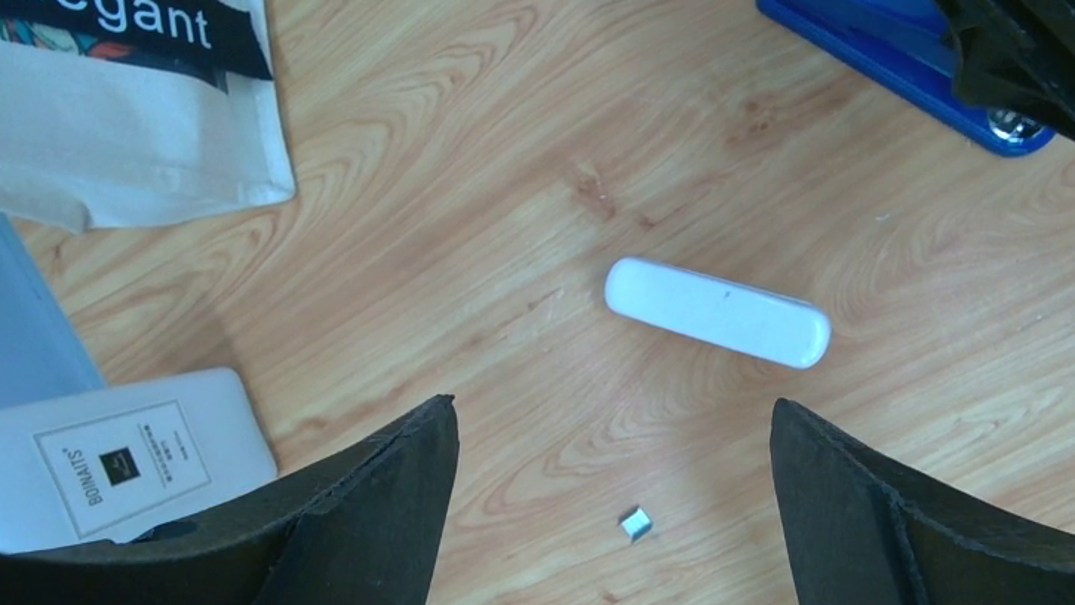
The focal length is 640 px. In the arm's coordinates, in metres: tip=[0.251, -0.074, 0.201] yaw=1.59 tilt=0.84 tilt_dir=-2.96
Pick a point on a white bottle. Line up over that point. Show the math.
White bottle: at (106, 461)
Where the gripper would land: (677, 345)
Gap right in the picture ≈ -0.243 m
Gap up in the picture ≈ -0.050 m
Picture right, in the arm's axes = (cos(yaw), sin(yaw)) = (cos(1.59), sin(1.59)) = (-0.019, 1.000)
Picture up, in the arm's axes = (-sin(yaw), cos(yaw)) = (-1.000, -0.019)
Move = gap right × picture right + gap up × picture up = -0.243 × (-0.019, 1.000) + (-0.050) × (-1.000, -0.019) = (0.055, -0.242) m
Target = tip + move = (0.251, -0.074) + (0.055, -0.242) = (0.306, -0.316) m
Distance to move = √(0.055² + (-0.242)²) = 0.248 m
Lined up already (within 0.02 m)? 0.248 ≥ 0.02, so no
